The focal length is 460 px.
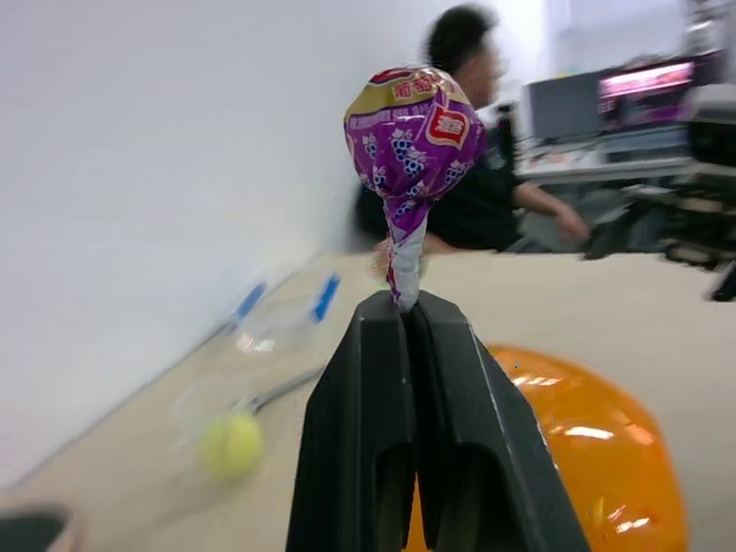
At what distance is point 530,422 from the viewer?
6.4cm

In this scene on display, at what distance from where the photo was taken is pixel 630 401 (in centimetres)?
19.3

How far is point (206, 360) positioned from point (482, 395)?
0.708 m

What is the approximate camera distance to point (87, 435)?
57.9 cm

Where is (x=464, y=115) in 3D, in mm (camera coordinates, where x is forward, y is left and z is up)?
(93, -20, 33)

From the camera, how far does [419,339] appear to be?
0.077 m

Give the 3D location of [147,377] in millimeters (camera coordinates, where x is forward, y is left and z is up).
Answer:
(662, 324, -148)

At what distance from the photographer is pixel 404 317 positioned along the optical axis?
8.7 centimetres

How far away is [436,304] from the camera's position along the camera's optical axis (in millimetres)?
87

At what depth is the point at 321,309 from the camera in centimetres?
70.3

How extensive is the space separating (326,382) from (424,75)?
0.210ft

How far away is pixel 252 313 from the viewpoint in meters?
0.812

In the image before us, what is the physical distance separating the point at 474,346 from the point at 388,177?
0.038m

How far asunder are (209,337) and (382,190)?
2.340 ft

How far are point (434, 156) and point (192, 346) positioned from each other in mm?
707

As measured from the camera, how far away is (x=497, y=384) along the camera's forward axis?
6.7cm

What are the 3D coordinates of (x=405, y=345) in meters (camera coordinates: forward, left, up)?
(0.072, -0.006, -0.011)
